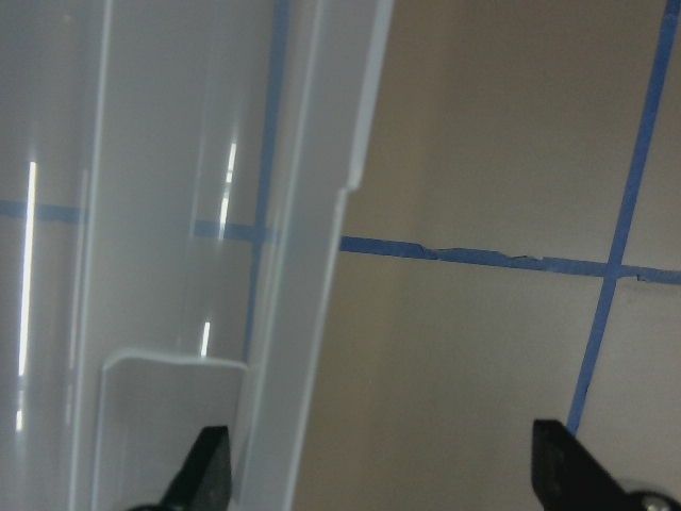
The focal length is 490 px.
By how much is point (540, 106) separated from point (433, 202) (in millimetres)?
88

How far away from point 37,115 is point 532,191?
0.993 ft

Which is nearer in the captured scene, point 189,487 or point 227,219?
point 189,487

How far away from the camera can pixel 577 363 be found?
1.160 feet

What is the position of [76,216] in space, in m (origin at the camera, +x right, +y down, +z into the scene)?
(-0.161, -0.024, 0.299)

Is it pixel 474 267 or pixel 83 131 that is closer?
pixel 83 131

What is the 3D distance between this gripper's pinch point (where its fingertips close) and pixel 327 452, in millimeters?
212

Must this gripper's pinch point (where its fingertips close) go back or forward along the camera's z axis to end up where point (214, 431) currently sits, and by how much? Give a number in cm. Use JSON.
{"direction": "back", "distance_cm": 2.0}

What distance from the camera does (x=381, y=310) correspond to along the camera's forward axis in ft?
1.086

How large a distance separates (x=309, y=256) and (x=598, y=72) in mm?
213

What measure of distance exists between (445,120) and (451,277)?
0.101m

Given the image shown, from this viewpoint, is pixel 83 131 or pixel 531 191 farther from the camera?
pixel 531 191

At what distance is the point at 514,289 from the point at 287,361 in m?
0.161

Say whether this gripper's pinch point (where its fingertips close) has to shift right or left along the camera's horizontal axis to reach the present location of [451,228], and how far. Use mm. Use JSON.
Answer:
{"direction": "right", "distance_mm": 59}

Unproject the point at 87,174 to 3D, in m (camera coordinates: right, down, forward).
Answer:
(-0.151, -0.048, 0.293)

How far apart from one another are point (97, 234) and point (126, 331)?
2.55 inches

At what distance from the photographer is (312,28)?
0.285 metres

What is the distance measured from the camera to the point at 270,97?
0.292 meters

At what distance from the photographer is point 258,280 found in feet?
1.046

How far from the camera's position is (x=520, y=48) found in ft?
0.978

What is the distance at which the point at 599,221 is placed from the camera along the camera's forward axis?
32.9cm

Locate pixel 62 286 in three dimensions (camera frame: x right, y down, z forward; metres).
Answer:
(-0.175, 0.020, 0.308)

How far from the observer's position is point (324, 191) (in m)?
0.308

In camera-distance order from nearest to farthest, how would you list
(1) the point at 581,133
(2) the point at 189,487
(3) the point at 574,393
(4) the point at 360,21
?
(2) the point at 189,487 < (4) the point at 360,21 < (1) the point at 581,133 < (3) the point at 574,393

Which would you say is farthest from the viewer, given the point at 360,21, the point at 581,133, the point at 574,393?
the point at 574,393

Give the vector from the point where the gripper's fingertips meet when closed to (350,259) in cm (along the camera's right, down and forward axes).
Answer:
(-0.7, -5.5, 16.0)

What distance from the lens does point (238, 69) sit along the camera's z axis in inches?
11.29
